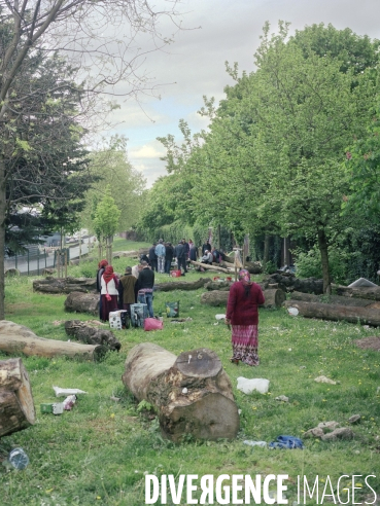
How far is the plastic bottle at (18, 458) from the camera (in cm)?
629.7
